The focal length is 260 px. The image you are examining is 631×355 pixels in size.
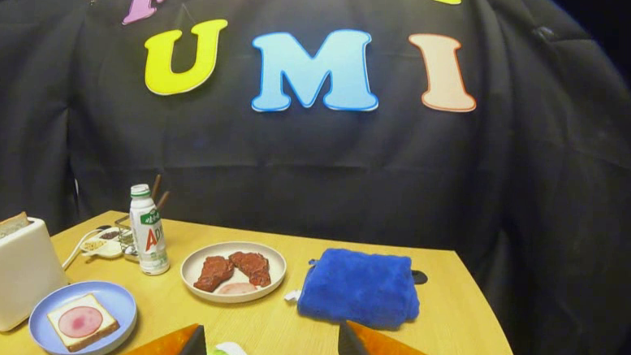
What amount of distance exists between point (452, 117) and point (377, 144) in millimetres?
263

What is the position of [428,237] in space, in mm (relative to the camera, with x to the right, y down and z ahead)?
(349, 193, 724)

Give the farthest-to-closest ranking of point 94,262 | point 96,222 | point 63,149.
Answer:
1. point 63,149
2. point 96,222
3. point 94,262

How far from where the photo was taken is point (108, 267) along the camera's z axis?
394 millimetres

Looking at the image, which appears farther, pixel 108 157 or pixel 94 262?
pixel 108 157

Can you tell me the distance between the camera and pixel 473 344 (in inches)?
10.49

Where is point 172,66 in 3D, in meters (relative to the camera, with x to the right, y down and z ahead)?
(-0.435, -0.441, 0.686)

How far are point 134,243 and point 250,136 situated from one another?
44.5 centimetres

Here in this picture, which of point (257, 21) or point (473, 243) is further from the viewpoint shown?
point (473, 243)

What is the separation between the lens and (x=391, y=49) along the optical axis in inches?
25.60

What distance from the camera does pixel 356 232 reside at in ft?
2.389

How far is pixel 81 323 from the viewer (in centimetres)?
19.3

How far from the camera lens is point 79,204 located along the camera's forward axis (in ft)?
2.499

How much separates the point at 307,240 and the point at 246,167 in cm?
28.6

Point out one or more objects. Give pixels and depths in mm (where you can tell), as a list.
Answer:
- toaster (8, 277)
- blue plate (118, 301): 285 mm

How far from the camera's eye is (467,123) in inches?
26.52

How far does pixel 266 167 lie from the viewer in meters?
0.721

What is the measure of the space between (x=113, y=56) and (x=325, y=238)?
109.4cm
